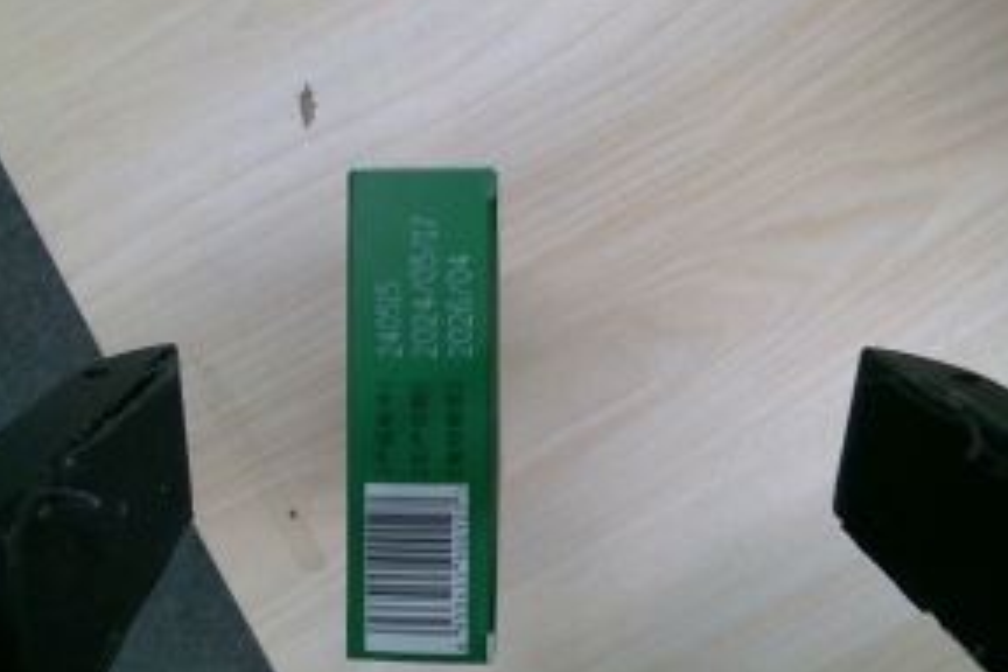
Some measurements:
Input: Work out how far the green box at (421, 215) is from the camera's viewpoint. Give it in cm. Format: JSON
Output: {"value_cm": 13.7}
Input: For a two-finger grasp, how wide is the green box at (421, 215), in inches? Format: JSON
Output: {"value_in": 1.0}
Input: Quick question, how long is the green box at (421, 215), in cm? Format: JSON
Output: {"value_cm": 8.9}
